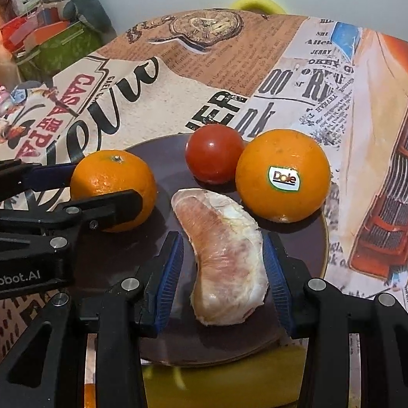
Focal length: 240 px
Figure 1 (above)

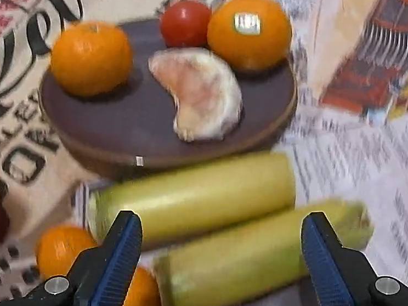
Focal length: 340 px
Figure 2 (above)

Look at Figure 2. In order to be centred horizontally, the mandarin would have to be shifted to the right.
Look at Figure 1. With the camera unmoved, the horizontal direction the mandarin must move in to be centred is left.
